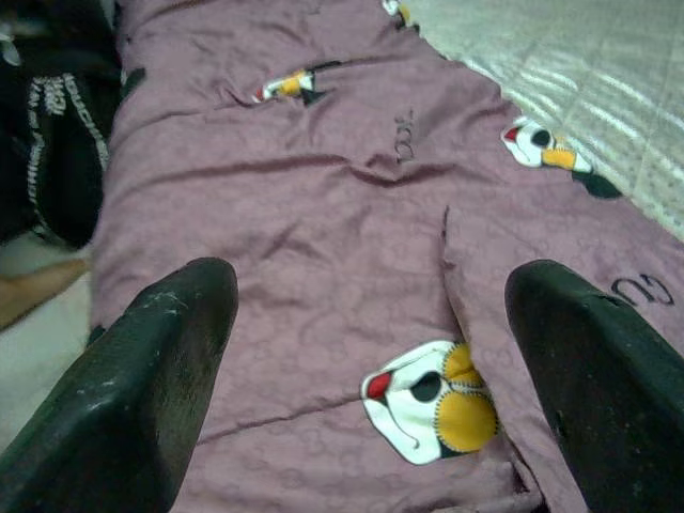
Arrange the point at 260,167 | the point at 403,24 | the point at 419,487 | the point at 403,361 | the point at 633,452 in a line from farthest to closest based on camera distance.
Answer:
the point at 403,24, the point at 260,167, the point at 403,361, the point at 419,487, the point at 633,452

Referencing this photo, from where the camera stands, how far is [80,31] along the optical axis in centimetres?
88.2

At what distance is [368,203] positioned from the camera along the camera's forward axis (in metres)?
0.400

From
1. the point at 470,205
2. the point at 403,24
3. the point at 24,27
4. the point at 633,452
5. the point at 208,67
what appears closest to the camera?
the point at 633,452

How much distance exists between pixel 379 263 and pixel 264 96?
33.3cm

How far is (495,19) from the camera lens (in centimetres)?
81.9

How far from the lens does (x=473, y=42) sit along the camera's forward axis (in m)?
0.739

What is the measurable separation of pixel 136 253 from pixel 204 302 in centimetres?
33.3

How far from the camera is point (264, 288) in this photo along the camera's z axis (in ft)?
1.085

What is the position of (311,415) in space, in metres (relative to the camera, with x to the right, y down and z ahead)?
(-0.021, 0.097, 0.266)

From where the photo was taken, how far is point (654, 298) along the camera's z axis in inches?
11.08

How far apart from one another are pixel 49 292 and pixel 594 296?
1.025 m

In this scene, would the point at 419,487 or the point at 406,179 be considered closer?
the point at 419,487

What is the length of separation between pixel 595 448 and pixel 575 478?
0.010 meters

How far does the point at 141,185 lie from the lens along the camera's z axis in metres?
0.448

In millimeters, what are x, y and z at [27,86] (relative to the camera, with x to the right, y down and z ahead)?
(-610, -327, 833)

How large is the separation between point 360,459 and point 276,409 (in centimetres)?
6.0

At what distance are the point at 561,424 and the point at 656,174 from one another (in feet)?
1.644

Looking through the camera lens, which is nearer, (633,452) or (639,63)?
(633,452)

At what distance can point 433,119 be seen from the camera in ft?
1.582

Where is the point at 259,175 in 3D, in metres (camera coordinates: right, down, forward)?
(-0.086, -0.081, 0.437)

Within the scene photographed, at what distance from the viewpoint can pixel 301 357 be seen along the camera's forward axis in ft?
0.966

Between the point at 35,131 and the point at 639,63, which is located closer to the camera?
the point at 639,63
